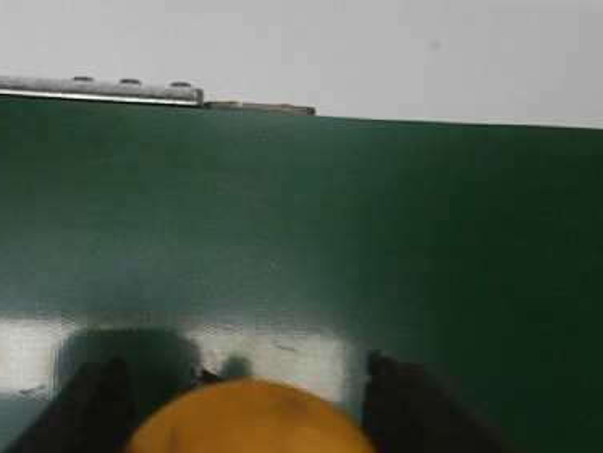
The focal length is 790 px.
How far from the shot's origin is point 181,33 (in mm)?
304

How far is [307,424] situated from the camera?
99mm

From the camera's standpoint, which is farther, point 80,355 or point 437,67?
point 437,67

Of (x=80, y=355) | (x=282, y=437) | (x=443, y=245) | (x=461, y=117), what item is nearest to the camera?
(x=282, y=437)

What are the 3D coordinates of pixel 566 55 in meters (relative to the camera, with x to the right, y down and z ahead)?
(0.106, -0.069, 0.333)

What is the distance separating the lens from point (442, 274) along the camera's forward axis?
0.777 ft

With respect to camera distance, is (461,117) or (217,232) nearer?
(217,232)

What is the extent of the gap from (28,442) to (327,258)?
0.494ft

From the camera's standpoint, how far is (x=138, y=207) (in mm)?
223

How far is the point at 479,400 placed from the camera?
233 millimetres

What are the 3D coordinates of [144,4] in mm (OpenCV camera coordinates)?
(-60, -85, 303)

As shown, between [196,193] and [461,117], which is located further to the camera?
[461,117]

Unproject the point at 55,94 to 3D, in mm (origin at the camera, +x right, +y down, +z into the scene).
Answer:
(-69, -37, 222)

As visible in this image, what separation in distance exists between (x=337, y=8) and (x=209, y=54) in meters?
0.055

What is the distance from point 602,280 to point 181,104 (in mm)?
135

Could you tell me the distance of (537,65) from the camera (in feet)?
1.083

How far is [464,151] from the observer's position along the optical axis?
244 millimetres

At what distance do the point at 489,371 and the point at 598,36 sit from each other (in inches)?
6.72

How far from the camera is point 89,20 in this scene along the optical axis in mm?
298

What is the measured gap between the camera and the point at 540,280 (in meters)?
0.242

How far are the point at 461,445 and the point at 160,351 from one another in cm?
14.3

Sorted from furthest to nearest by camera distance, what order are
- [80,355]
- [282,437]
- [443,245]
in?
[443,245] > [80,355] > [282,437]

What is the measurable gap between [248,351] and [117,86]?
0.276 ft
